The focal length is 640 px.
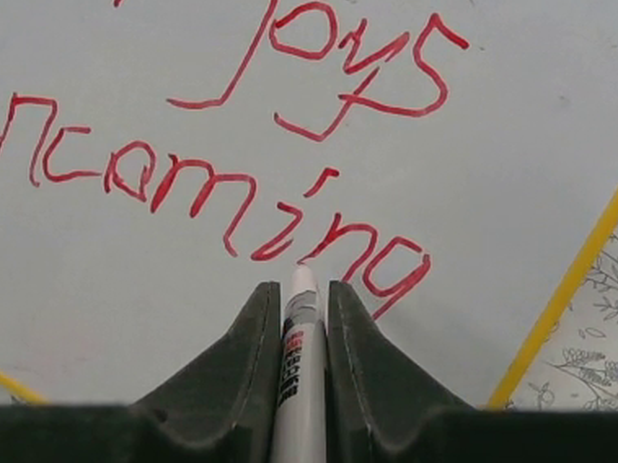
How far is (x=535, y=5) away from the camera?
0.202 meters

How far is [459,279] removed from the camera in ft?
0.746

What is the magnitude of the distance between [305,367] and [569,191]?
0.138 m

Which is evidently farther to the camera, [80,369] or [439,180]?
[80,369]

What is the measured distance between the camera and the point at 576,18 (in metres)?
0.199

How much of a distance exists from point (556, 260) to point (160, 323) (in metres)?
0.157

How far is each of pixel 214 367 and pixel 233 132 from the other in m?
0.155

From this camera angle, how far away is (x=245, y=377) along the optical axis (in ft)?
0.306

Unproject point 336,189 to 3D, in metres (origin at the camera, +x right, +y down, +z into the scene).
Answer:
(0.010, -0.015, 0.234)

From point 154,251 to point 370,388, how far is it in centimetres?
18.7

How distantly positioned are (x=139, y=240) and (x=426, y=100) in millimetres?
127

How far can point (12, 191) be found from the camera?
0.903 feet

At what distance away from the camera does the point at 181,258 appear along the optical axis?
25.8 cm

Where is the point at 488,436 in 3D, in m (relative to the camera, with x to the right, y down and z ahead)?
(0.009, 0.011, 0.034)

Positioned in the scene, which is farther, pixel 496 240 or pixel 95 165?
pixel 95 165

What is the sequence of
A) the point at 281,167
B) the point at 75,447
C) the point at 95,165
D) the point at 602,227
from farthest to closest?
the point at 95,165, the point at 281,167, the point at 602,227, the point at 75,447

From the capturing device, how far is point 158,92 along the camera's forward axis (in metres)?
0.245

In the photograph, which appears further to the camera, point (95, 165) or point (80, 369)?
point (80, 369)

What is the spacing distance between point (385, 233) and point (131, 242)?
10.5 centimetres

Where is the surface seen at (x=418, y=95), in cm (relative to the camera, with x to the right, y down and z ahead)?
(3.7, -4.7, 21.8)

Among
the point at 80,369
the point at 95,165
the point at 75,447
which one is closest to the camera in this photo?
the point at 75,447

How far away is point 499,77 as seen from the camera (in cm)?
21.0

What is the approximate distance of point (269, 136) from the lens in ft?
0.776
